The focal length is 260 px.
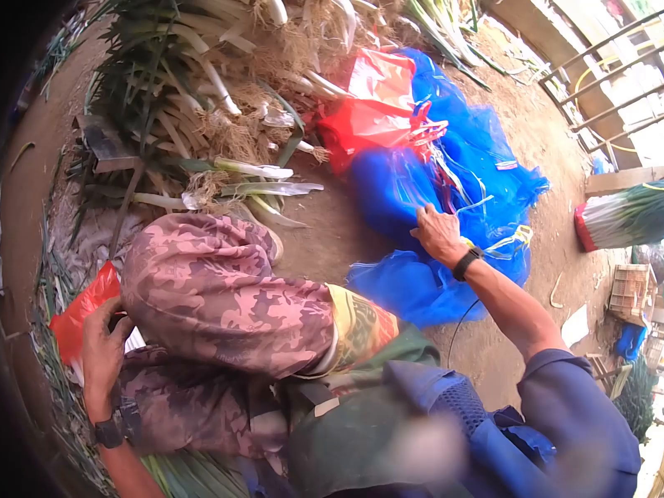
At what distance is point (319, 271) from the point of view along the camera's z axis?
741 mm

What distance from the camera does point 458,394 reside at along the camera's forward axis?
0.698ft

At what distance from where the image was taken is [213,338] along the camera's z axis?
235 millimetres

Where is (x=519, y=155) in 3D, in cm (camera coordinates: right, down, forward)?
(76.5, -40.4, 79.7)

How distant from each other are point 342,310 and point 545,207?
3.532 ft

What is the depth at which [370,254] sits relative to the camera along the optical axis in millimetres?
727

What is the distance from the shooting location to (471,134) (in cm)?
67.7

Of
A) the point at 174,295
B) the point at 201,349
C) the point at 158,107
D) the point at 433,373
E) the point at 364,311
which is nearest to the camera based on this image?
the point at 174,295

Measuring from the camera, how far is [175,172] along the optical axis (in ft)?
2.162

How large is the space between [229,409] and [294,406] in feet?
0.381

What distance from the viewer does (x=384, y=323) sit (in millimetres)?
400

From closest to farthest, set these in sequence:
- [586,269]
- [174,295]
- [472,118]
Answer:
1. [174,295]
2. [472,118]
3. [586,269]

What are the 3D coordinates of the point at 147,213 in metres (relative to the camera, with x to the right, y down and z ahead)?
(-0.643, -0.123, 0.702)

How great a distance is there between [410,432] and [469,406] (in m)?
0.069

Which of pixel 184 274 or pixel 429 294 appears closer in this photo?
pixel 184 274

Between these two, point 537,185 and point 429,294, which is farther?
point 537,185

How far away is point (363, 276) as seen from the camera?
692 millimetres

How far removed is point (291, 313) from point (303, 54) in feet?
1.826

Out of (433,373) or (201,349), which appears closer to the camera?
(201,349)

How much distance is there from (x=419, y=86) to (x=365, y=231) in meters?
0.526

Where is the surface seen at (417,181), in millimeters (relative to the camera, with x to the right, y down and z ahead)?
(220, -180, 626)

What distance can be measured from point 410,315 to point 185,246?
53.0 centimetres

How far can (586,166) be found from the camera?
34.16 inches
